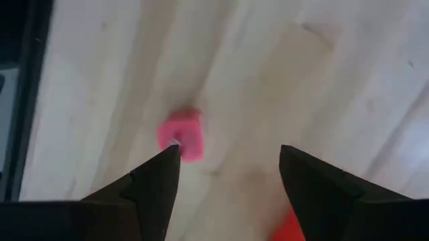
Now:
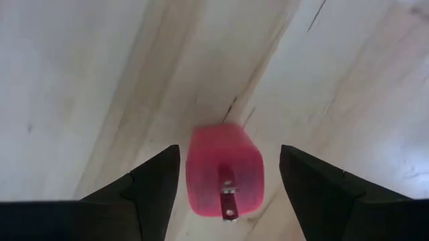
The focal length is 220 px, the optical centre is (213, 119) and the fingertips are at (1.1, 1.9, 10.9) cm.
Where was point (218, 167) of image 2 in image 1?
[173, 133]
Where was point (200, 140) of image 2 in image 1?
[168, 120]
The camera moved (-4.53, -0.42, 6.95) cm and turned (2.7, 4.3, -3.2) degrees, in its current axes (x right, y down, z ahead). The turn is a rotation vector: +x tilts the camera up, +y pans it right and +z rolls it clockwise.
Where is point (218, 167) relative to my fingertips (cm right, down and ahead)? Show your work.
In image 1: (173, 133)
Lens distortion: small
With the camera's turn undone = (173, 133) rotated by (-2.7, -4.3, 3.2) degrees = (154, 141)
Shift in x = 154 - 218 = -64 px
Pixels from centre = 154 - 213 = -59 px
Depth = (focal length · move right - pixels from centre · move ahead) / shift = (220 · (-4.53) - (-59) · 6.95) / (-64) = (-996.6 - (-410.05)) / (-64) = -586.55 / (-64) = 9.2 cm
Right of the camera = (x - centre x) · depth / focal length = (218 - 213) · 9.2 / 220 = 0.2 cm
Down from the camera = (y - centre y) · depth / focal length = (167 - 119) · 9.2 / 220 = 2.0 cm
Offset = (right, down, depth) - fingertips = (0.2, 2.0, 9.2) - (1.1, 1.9, 10.9) = (-0.9, 0.1, -1.7) cm
Is that point where the fingertips would close? yes
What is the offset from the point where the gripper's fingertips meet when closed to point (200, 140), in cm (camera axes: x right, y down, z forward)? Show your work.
In image 1: (168, 120)
Lens distortion: small
With the camera's turn undone = (168, 120) rotated by (-2.7, -4.3, 3.2) degrees = (150, 127)
Shift in x = 150 - 200 = -50 px
Pixels from centre = 150 - 213 = -63 px
Depth = (focal length · move right - pixels from centre · move ahead) / shift = (220 · (-4.53) - (-63) · 6.95) / (-50) = (-996.6 - (-437.85)) / (-50) = -558.75 / (-50) = 11.2 cm
Right of the camera = (x - centre x) · depth / focal length = (200 - 213) · 11.2 / 220 = -0.7 cm
Down from the camera = (y - centre y) · depth / focal length = (140 - 119) · 11.2 / 220 = 1.1 cm
Offset = (right, down, depth) - fingertips = (-0.7, 1.1, 11.2) - (1.1, 1.9, 10.9) = (-1.8, -0.8, 0.3) cm
Is that point where the fingertips would close? maybe
